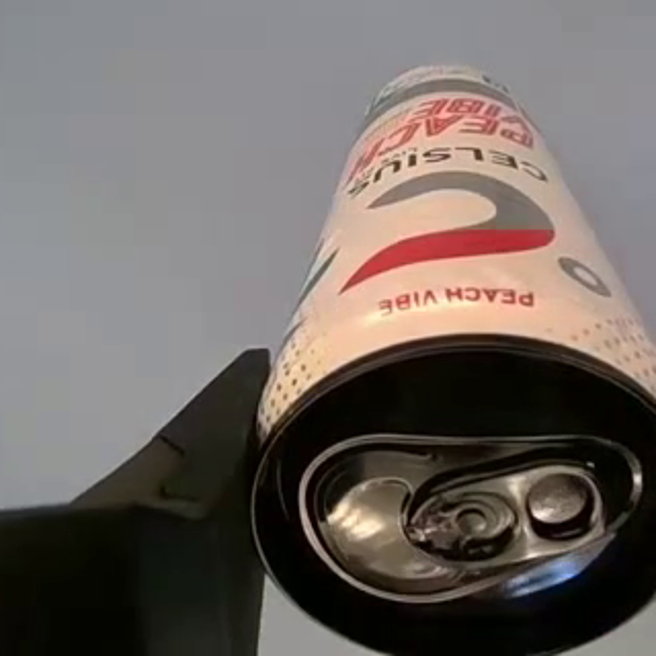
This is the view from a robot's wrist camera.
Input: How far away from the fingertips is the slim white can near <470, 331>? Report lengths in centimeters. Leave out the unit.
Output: 4.3
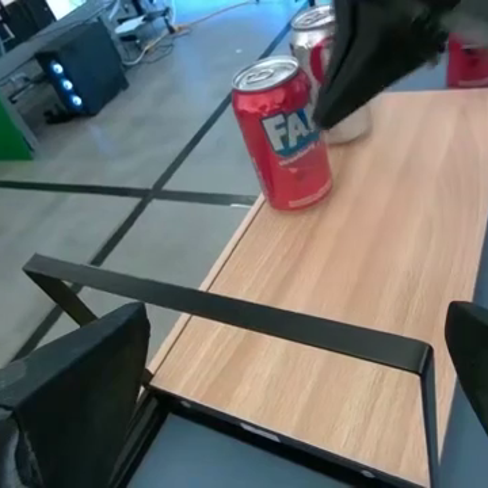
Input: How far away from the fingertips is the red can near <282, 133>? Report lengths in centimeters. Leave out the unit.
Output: 27.5
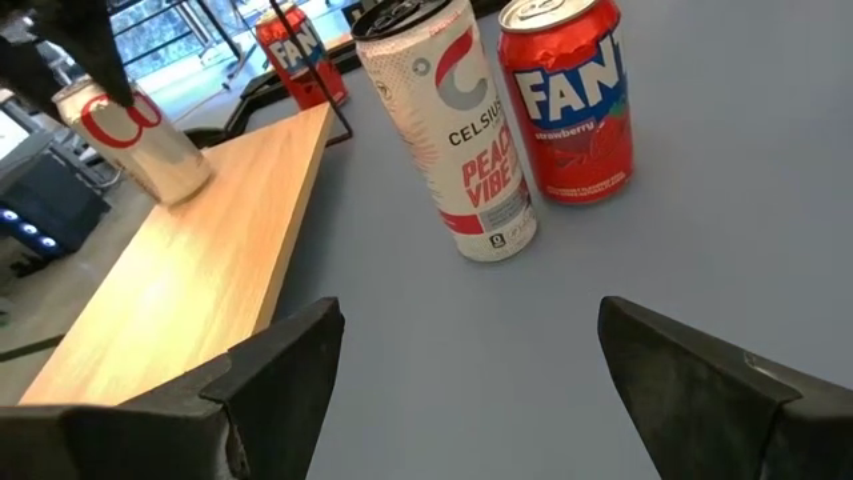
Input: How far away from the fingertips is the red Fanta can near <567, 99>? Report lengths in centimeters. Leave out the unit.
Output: 17.6
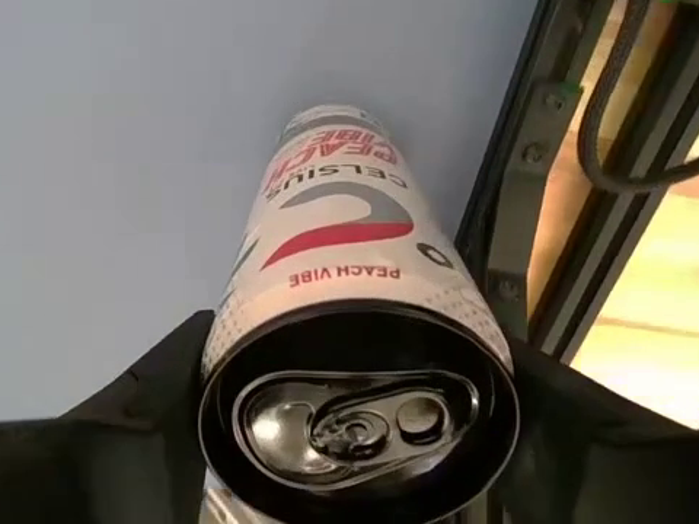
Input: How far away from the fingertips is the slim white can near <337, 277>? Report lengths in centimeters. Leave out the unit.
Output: 3.8
